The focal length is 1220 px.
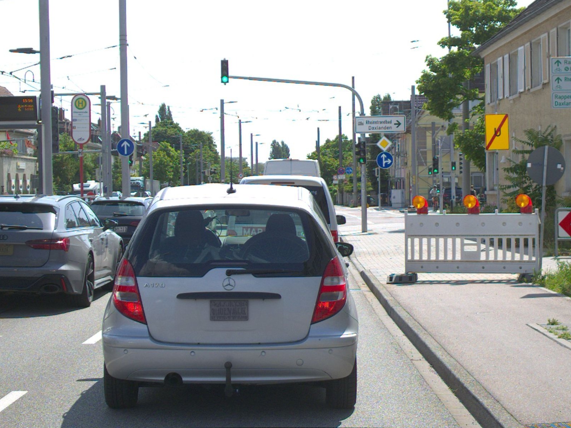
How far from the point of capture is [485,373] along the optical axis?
9.72 meters

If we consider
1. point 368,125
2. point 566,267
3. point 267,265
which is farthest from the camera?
point 368,125

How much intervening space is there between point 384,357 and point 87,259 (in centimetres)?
534

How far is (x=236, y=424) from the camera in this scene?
8.04m

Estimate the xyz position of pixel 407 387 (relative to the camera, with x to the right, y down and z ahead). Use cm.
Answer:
(95, 135, 955)

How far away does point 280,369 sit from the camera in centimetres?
781

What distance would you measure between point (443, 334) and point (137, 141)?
29866 mm

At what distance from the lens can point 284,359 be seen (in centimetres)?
783

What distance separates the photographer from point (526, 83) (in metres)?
37.6

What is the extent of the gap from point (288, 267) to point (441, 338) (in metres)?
4.43

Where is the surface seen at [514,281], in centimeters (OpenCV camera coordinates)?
(350, 103, 1871)

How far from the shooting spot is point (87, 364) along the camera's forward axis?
10.8 meters

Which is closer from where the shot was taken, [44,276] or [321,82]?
[44,276]

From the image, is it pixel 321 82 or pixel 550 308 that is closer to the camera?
pixel 550 308

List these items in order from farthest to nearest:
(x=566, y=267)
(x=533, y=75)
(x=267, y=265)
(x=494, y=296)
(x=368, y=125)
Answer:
(x=368, y=125) > (x=533, y=75) > (x=566, y=267) > (x=494, y=296) > (x=267, y=265)

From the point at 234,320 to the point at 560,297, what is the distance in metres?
8.65

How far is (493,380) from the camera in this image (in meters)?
9.35

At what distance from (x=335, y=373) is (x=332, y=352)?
134mm

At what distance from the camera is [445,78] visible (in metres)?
45.1

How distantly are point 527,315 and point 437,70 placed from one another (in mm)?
32052

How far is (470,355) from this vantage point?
10.7 metres

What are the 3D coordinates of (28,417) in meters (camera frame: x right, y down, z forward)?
(-1.75, 1.37, 8.31)

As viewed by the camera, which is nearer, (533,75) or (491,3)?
(533,75)
